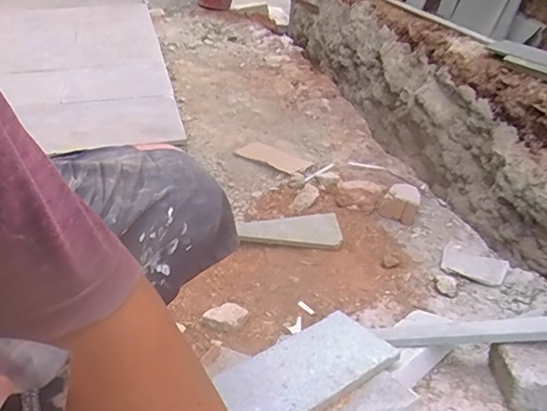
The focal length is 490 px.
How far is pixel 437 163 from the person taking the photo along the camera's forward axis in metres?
2.314

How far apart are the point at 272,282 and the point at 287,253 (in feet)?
0.361

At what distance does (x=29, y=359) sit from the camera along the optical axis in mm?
126

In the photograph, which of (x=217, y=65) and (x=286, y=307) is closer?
(x=286, y=307)

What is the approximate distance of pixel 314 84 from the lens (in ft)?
6.711

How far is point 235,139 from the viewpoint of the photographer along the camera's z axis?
1.544 metres

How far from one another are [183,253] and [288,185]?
875 mm

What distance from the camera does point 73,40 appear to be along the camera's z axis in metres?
1.892

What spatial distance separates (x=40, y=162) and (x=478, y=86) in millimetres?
2265

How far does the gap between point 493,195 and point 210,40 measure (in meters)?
1.596

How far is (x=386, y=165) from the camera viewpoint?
1.457 metres

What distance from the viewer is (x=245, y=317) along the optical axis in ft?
2.771

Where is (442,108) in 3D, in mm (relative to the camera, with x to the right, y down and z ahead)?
(787, -454, 2325)

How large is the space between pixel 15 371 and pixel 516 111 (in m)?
2.108

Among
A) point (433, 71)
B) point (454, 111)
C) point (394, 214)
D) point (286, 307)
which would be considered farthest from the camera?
point (433, 71)

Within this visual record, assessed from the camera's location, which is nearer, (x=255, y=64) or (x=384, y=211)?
(x=384, y=211)

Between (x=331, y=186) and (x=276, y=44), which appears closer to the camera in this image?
(x=331, y=186)

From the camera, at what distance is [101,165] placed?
402mm

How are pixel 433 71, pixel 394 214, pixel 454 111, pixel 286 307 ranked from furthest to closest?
pixel 433 71 > pixel 454 111 > pixel 394 214 > pixel 286 307

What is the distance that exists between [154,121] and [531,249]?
1404 mm

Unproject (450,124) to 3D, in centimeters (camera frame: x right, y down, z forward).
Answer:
(80.5, -37.0, 226.5)

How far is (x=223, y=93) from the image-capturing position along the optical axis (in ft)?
6.423

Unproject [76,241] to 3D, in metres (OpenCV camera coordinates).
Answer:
(-0.110, 0.020, 0.264)
